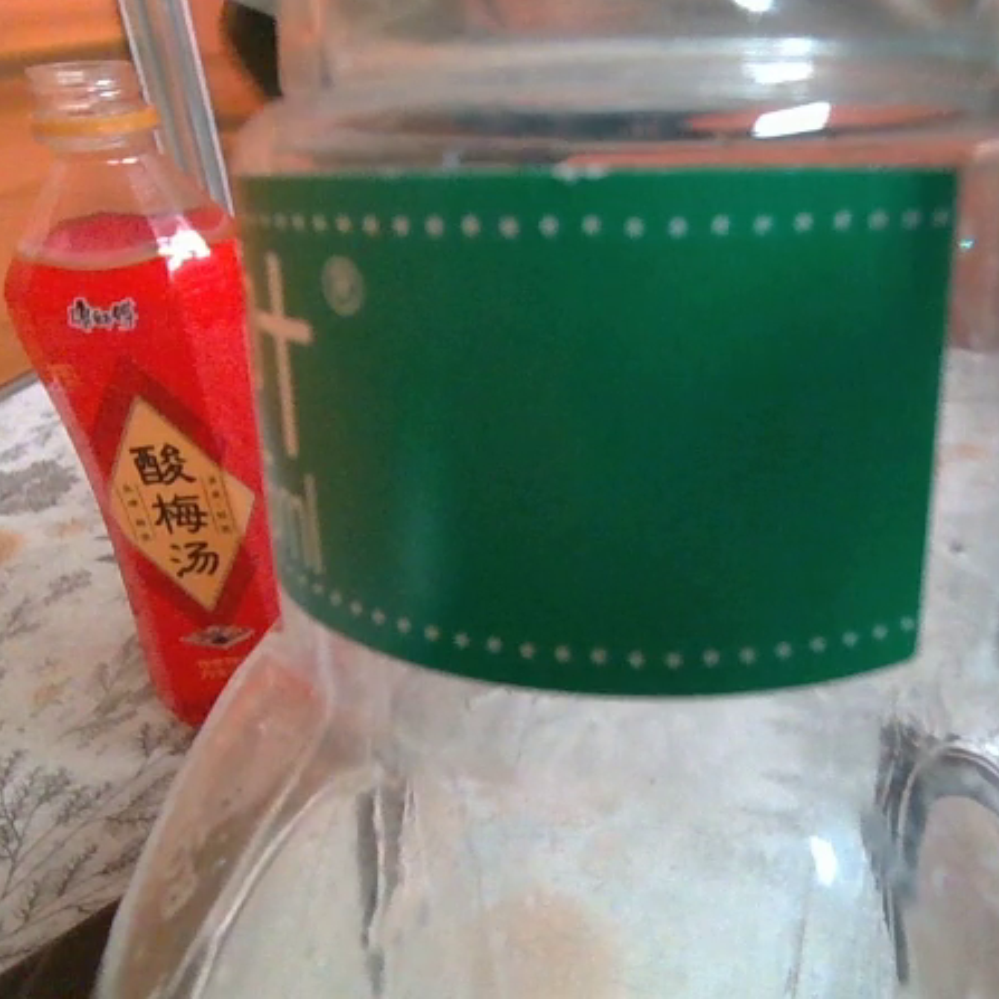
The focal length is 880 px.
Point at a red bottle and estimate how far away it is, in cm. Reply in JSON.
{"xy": [121, 282], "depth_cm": 22.9}
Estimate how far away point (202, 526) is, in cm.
27.1
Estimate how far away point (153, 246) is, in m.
0.233
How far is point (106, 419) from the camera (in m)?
0.248
